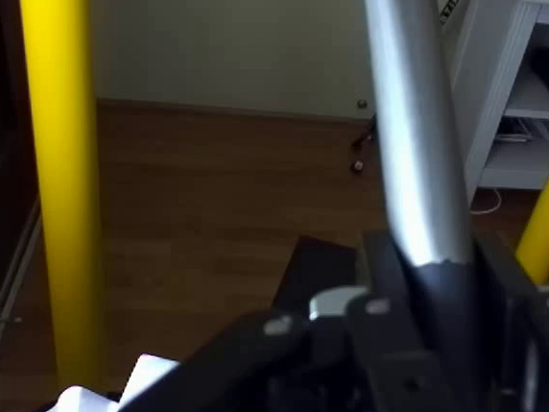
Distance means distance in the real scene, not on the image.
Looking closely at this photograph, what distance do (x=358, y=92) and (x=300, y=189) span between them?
0.391 meters

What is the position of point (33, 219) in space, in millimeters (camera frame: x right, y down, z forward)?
(-547, 30, 1630)

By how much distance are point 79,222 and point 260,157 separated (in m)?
1.225

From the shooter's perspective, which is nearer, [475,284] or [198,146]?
[475,284]

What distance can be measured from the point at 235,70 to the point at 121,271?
2.381 ft

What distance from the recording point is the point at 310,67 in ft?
6.630

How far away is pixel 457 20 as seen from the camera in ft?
5.889

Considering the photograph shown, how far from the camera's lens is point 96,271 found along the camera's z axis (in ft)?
2.810

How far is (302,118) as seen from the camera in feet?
7.038

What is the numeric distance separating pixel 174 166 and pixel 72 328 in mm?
1059

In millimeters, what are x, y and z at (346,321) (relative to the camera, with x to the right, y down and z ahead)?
(13, 20, 125)

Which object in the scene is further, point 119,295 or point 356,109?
point 356,109

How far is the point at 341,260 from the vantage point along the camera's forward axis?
66.00 inches

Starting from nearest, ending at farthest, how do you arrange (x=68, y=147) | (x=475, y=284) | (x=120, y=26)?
(x=475, y=284) → (x=68, y=147) → (x=120, y=26)

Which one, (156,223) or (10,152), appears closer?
(10,152)

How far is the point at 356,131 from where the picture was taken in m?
2.128

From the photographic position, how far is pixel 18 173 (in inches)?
60.62

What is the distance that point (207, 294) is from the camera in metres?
1.568

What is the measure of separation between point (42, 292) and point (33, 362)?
0.188 m

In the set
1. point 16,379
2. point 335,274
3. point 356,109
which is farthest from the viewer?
point 356,109

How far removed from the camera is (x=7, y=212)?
1.484m

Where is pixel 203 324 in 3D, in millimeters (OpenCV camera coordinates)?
(-147, 248, 1497)

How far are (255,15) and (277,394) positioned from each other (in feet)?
6.177
